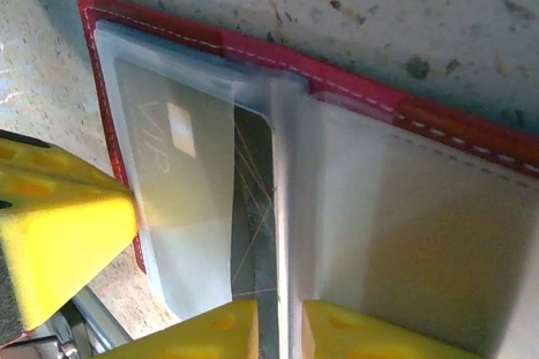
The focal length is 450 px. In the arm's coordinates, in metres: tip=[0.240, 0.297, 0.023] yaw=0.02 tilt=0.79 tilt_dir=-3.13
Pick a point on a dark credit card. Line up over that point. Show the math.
Dark credit card: pixel (254, 186)
Where the gripper would land: (290, 313)
Offset right in the picture ≈ -0.007 m
Offset up in the picture ≈ 0.029 m
Picture right, in the arm's axes = (cos(yaw), sin(yaw)) = (cos(0.02), sin(0.02)) = (1.000, 0.020)
Picture up, in the arm's axes = (-sin(yaw), cos(yaw)) = (-0.020, 1.000)
Move = offset right · picture right + offset up · picture up = -0.007 · (1.000, 0.020) + 0.029 · (-0.020, 1.000) = (-0.008, 0.029) m
New position = tip + move = (0.240, 0.297) + (-0.008, 0.029) = (0.232, 0.326) m
Length of the move = √((-0.008)² + 0.029²) = 0.030 m
Lined up already (within 0.02 m)? 0.030 ≥ 0.02, so no
